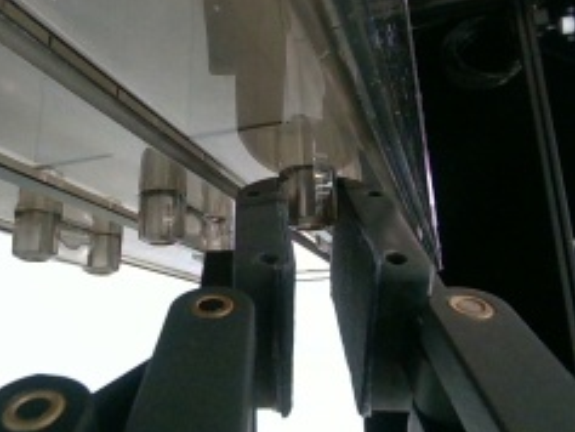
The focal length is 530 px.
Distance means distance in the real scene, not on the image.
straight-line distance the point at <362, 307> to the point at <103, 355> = 12 cm
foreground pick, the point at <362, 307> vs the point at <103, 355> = the point at <362, 307>
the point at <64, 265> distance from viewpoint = 16 cm
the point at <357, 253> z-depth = 8 cm
